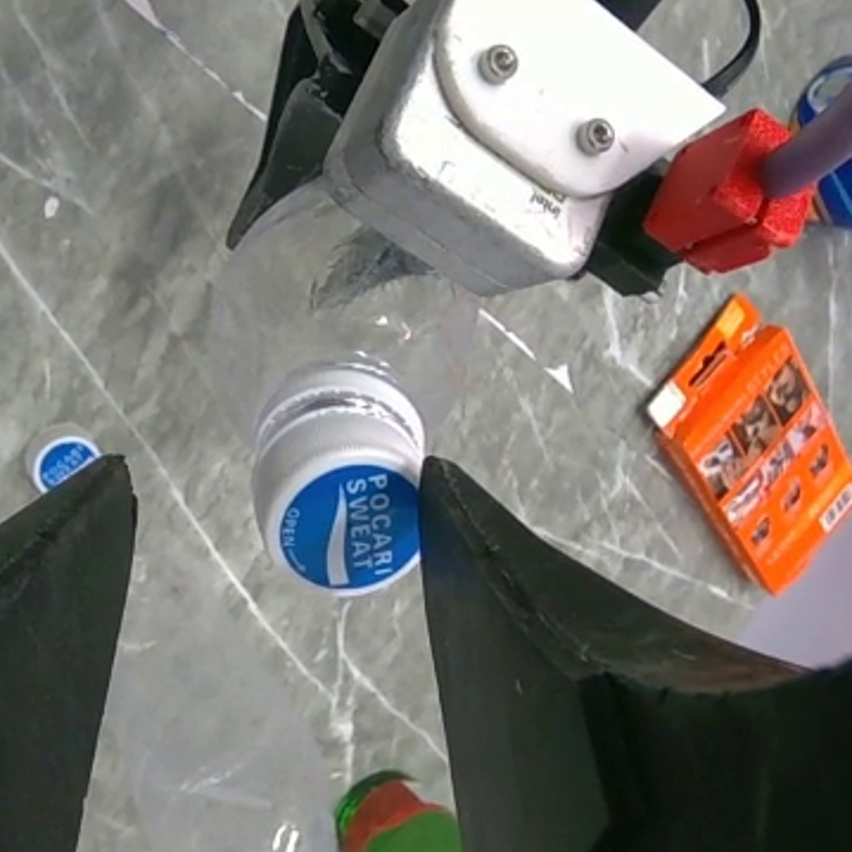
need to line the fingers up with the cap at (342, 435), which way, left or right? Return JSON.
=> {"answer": "right"}
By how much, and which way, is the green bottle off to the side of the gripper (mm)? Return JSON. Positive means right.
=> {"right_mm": 56}
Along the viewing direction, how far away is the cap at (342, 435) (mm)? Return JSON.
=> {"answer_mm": 152}
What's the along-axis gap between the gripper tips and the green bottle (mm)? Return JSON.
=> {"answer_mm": 41}
